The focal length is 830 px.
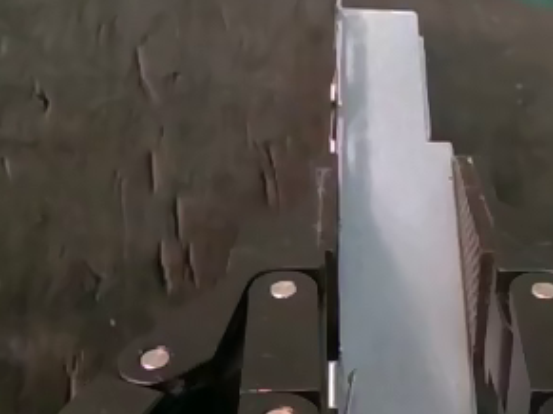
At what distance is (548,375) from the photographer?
10.1 cm

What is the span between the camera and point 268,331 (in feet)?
0.366

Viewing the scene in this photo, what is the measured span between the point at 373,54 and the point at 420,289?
0.058 m

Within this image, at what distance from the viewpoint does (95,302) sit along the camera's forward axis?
15.6cm

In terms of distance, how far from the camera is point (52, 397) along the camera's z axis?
14.6 cm

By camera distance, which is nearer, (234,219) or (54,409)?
(54,409)

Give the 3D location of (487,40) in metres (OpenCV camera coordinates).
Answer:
(0.064, -0.051, 0.245)

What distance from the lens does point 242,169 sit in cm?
18.5

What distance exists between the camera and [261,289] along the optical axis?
0.121 metres

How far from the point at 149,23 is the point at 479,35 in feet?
0.349

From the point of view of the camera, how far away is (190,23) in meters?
0.196

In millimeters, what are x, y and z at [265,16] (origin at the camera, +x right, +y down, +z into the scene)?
(-3, -48, 207)

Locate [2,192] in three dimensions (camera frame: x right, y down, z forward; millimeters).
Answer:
(-50, -3, 157)

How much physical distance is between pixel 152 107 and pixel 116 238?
0.033m

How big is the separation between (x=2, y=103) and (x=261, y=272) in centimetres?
7.0

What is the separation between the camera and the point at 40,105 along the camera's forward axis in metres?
0.169

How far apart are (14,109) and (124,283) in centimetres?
4.1

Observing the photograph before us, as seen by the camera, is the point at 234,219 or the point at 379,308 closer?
the point at 379,308

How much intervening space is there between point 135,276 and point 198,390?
58 millimetres

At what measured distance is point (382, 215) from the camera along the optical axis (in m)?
0.157
